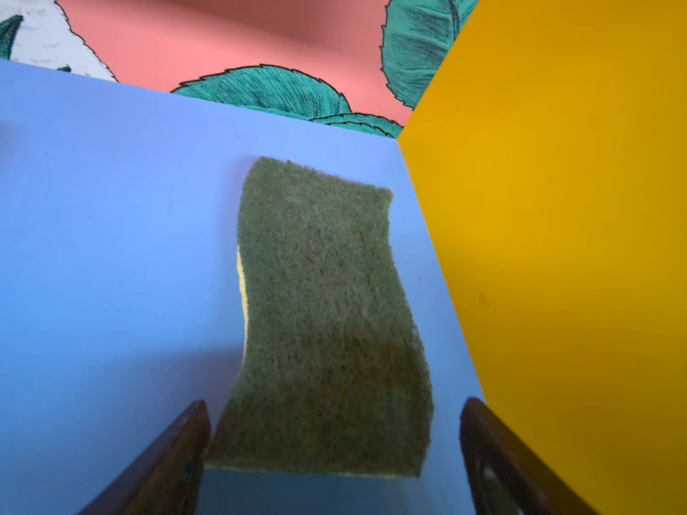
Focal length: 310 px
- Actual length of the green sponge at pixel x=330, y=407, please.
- 106mm
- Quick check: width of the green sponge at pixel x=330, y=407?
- 63mm
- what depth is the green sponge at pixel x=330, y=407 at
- 95mm
